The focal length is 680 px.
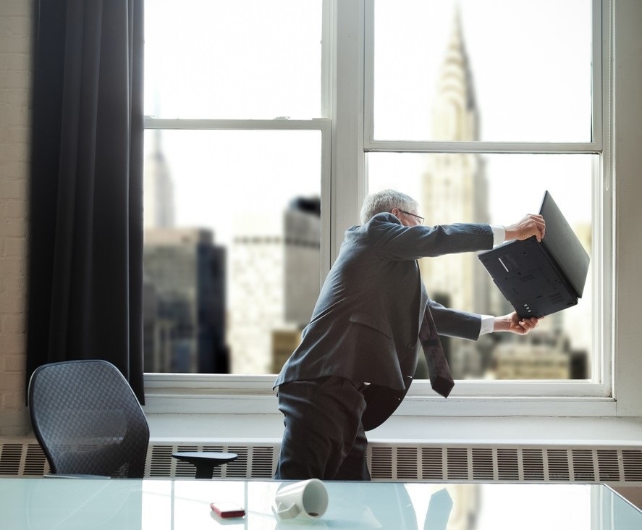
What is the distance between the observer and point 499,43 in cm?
311

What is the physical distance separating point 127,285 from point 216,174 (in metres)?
0.66

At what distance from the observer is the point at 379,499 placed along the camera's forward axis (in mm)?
1587

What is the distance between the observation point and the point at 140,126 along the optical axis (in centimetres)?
291

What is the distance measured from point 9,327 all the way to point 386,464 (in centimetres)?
162

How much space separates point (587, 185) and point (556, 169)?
0.15m

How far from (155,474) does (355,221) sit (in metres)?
1.34

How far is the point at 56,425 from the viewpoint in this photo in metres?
2.04

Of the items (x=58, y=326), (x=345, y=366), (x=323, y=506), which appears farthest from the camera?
(x=58, y=326)

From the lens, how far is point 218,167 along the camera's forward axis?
3.12m

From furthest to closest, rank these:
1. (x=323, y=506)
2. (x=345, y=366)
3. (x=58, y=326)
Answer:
(x=58, y=326) → (x=345, y=366) → (x=323, y=506)

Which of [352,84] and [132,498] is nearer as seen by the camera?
[132,498]

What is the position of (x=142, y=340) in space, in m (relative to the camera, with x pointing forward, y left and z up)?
(2.88, 0.76, -0.32)

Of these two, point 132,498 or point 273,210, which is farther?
point 273,210

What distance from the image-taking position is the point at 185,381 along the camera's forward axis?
3086 millimetres

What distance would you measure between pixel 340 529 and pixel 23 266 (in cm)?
198

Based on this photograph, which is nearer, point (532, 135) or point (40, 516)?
point (40, 516)

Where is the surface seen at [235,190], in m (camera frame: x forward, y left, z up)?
(3.11, 0.39, 0.34)

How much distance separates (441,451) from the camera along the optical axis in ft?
8.44

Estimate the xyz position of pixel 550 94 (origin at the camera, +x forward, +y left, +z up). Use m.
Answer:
(3.09, -1.04, 0.77)

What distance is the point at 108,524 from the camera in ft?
4.58

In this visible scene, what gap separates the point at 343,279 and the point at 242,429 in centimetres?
89

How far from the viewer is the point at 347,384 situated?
218cm
